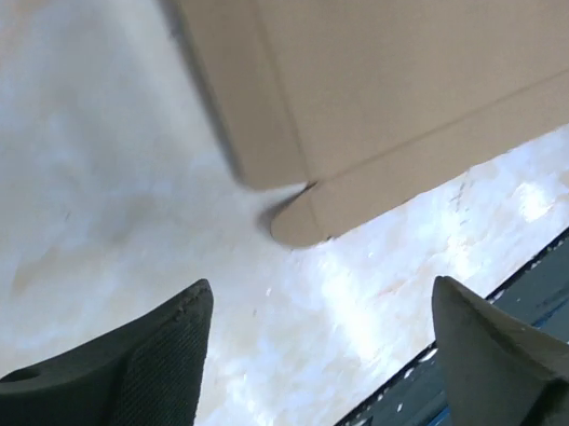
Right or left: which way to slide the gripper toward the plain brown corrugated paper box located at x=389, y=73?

Easy: right.

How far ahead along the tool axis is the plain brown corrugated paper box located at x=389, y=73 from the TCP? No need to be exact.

Roughly 10 centimetres ahead of the tips.

